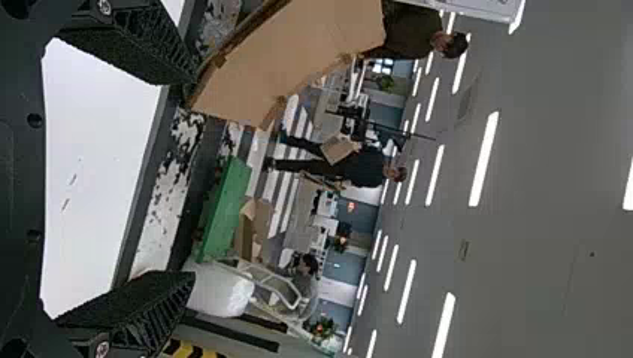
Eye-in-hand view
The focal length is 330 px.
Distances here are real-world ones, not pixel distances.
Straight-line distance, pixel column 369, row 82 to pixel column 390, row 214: 3.91 m.
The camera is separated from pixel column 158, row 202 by 2.00 m.
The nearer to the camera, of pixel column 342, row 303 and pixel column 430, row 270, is pixel column 430, row 270.
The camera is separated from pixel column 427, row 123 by 7.55 m.
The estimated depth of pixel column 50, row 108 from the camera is 0.40 m.
